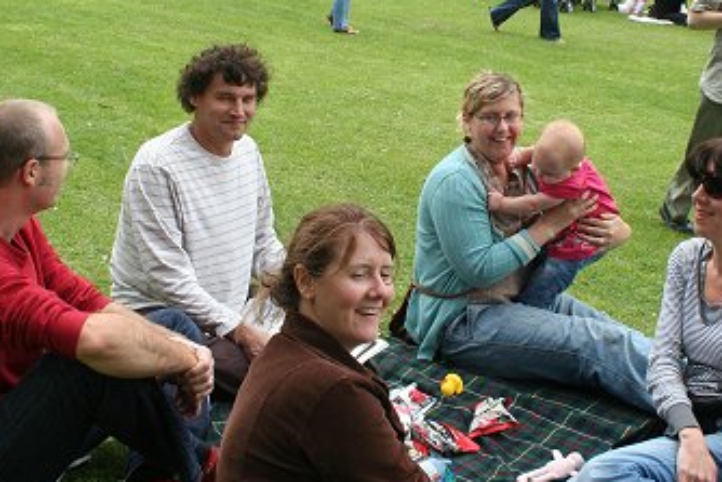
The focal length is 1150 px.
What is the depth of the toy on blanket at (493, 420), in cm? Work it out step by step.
Endpoints: (469, 422), (518, 422)
Physical span ≈ 18.0 cm
Span in the image = 518 - 469 = 49 px
Distance from the camera = focal length × physical span / span in the image = 1150 × 18.0 / 49 = 422.4 cm
